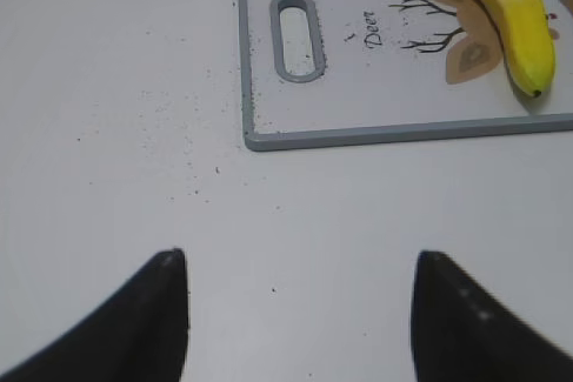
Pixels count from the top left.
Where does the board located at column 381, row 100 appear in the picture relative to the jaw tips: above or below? Above.
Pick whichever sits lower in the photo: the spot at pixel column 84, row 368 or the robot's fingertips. The spot at pixel column 84, row 368.
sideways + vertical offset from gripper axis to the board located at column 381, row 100 6.7 centimetres right; 5.3 centimetres down.
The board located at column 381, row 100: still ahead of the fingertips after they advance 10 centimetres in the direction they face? Yes.
